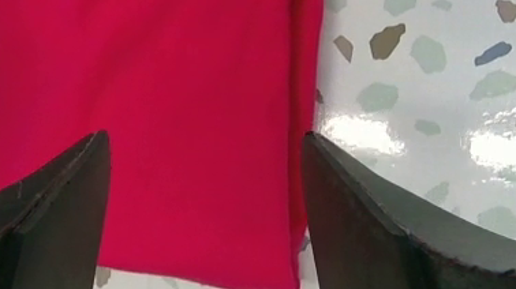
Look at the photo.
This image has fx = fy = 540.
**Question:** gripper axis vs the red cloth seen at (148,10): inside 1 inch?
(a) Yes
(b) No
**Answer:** b

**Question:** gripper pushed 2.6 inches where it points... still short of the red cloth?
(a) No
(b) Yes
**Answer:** b

